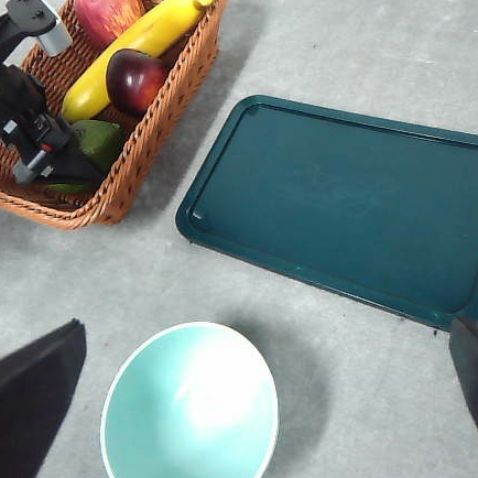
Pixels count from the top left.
> If the robot shifts sideways to the camera's right, does it go toward or away from the avocado?
Away from.
> Should a rope on the dark tray located at <358, 206> be pulled rightwards to centre it in the frame?
No.
